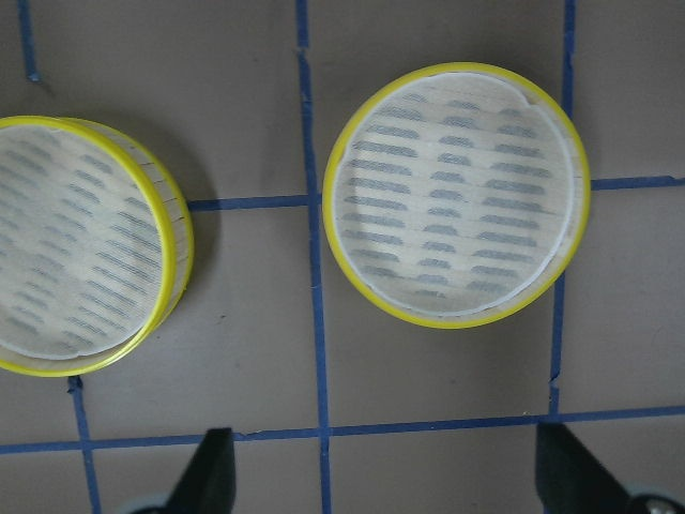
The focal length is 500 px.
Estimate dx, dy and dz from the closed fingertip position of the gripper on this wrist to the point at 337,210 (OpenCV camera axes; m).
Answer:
(-0.018, -0.099, 0.281)

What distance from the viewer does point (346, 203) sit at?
1.455 feet

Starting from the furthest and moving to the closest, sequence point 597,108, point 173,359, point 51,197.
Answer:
point 173,359 > point 597,108 > point 51,197

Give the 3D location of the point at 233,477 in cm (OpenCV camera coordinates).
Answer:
(-3.3, 6.6, 14.8)

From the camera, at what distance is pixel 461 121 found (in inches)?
17.06

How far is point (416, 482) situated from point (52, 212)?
17.38 inches

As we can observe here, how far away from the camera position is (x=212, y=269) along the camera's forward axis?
1.570 ft

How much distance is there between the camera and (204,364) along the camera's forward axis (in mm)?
497

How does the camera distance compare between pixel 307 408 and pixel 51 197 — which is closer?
pixel 51 197

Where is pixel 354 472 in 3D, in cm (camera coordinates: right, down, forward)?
(1.1, 22.7, 52.3)

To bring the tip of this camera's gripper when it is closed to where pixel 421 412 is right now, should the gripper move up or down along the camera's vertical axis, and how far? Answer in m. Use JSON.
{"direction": "down", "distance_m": 0.102}

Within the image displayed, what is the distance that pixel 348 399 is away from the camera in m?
0.508

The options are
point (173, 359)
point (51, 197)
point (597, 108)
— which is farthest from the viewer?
point (173, 359)

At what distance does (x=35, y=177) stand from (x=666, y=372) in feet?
2.054

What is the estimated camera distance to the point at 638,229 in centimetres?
47.9

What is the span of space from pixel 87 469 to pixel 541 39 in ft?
2.015

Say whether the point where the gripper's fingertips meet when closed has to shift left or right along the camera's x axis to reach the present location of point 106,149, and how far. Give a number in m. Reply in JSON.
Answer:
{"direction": "left", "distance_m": 0.200}

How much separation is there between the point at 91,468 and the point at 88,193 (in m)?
0.293

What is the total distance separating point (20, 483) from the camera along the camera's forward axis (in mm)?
520

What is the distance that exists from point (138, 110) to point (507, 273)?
0.367m

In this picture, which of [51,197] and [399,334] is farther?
[399,334]

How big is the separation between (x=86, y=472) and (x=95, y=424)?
0.058m

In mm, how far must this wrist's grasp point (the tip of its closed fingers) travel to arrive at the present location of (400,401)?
363

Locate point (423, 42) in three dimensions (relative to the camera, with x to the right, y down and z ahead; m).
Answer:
(0.070, -0.192, 0.445)

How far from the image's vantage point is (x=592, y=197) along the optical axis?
18.63 inches

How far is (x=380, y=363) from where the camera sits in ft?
1.645
